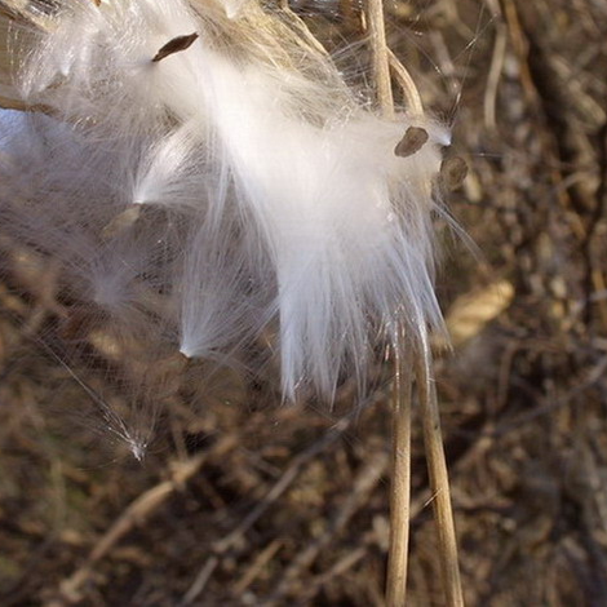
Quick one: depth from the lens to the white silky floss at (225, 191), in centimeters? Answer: 30 cm
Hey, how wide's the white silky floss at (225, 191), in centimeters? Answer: 6 cm
